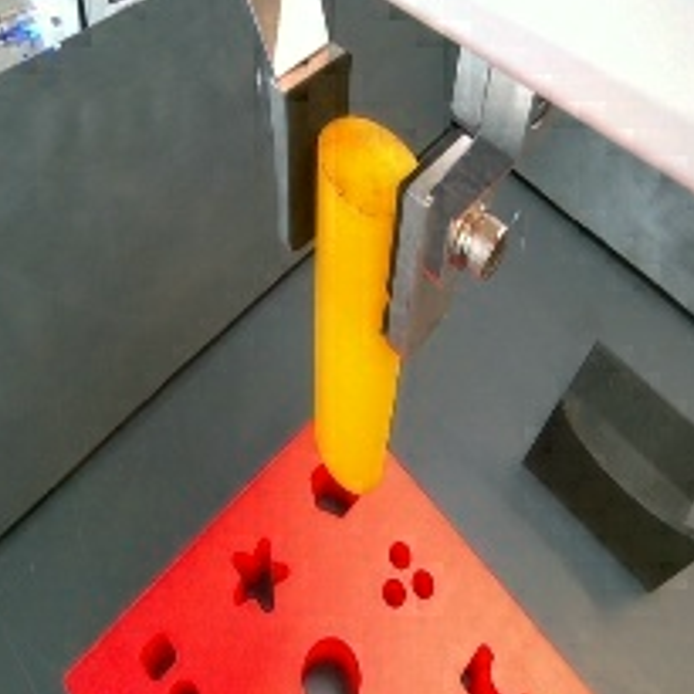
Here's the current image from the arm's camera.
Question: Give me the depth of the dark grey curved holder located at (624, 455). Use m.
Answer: Its depth is about 0.460m.

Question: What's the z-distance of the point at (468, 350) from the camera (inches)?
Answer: Somewhere near 19.8in.

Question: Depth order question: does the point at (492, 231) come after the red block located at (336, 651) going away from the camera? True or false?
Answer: False

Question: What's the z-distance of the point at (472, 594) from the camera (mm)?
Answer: About 344mm.

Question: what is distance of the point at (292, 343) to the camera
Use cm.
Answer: Roughly 47.9cm.

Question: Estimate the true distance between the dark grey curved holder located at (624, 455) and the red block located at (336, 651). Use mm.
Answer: It comes to 285mm.

